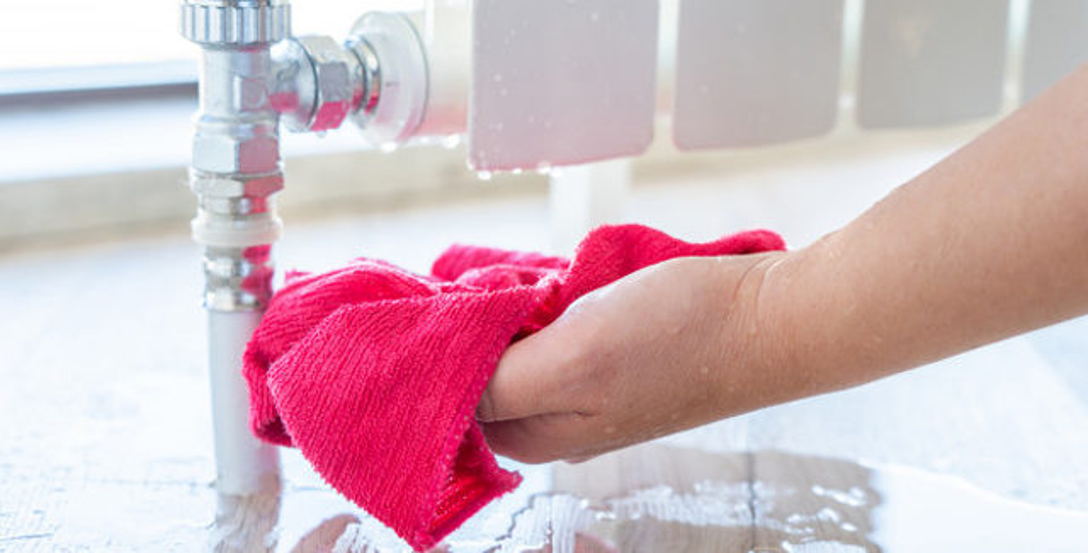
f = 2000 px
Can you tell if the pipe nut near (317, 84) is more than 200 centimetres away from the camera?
no
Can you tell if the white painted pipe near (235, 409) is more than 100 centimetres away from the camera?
no
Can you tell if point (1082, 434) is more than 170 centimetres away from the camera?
no
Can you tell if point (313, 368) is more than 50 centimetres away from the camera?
yes
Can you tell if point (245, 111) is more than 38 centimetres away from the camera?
yes
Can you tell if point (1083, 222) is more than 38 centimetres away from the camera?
yes
